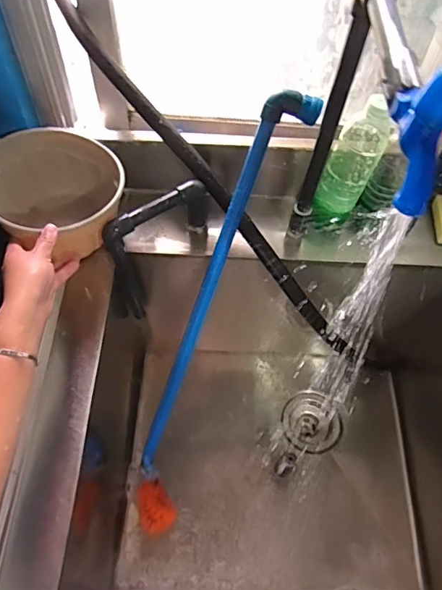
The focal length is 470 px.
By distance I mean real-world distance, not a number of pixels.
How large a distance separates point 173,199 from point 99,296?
201 millimetres

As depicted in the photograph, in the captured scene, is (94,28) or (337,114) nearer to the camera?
(337,114)

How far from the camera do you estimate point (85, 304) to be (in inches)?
27.68

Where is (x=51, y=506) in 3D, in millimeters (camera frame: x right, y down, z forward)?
(-190, 236, 529)

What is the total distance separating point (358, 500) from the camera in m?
0.86

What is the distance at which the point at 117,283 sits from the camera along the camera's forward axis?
729 mm

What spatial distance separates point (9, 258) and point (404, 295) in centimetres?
72.3

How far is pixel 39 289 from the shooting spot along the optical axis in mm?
501

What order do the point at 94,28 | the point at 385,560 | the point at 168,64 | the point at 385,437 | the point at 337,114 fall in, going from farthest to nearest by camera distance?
1. the point at 385,437
2. the point at 385,560
3. the point at 168,64
4. the point at 94,28
5. the point at 337,114

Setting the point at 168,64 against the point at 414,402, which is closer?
the point at 168,64

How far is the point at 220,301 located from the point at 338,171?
17.10 inches

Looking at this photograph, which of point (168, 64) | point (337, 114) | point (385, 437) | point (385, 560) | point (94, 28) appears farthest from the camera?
point (385, 437)

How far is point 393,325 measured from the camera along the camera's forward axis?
0.96 metres

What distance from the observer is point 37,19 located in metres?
0.62

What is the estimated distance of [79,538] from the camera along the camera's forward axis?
809 mm

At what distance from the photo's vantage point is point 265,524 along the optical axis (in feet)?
2.77

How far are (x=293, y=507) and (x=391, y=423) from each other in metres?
0.25

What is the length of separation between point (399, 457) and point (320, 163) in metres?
0.60

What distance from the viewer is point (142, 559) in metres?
0.80

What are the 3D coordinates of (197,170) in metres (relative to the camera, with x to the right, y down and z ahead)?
(-0.033, -0.171, 0.642)

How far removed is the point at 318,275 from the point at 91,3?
0.50 m

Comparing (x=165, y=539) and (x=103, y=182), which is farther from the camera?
(x=165, y=539)

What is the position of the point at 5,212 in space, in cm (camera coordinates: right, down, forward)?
(-31.6, -12.1, 68.8)
